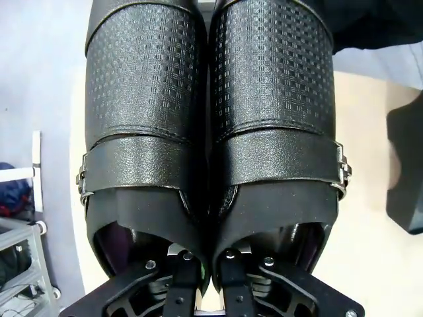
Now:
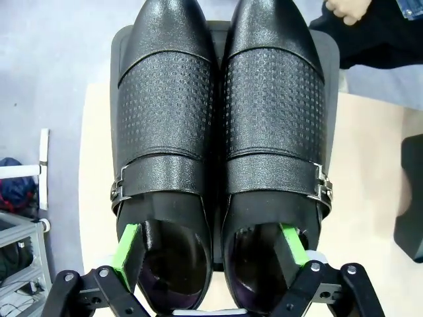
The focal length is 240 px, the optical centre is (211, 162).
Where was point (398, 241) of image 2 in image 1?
[391, 214]
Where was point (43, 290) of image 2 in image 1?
[43, 293]
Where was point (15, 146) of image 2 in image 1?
[8, 151]
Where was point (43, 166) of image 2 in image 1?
[36, 168]
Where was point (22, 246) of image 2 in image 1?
[20, 249]
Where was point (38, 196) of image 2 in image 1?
[32, 199]
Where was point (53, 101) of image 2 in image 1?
[43, 103]
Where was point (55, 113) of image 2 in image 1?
[45, 115]
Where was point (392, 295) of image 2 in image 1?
[390, 272]
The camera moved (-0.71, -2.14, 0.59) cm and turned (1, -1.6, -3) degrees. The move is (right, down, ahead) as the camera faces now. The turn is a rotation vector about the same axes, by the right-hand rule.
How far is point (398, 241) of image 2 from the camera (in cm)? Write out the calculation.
Match in image 1: (391, 214)
Lens distortion: too large to triangulate
Estimated depth: about 28.1 cm
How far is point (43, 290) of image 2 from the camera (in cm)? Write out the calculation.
Match in image 1: (43, 293)
Lens distortion: too large to triangulate
Estimated depth: about 110.1 cm
